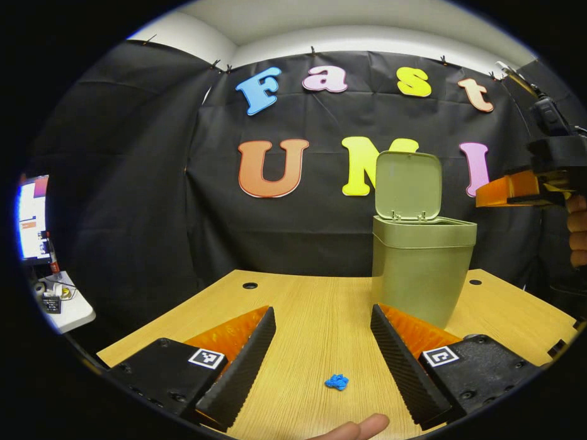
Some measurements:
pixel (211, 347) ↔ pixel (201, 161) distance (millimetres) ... 907
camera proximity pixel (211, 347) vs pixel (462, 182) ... pixel (211, 347)
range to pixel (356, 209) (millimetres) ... 754
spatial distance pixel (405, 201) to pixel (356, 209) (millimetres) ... 322
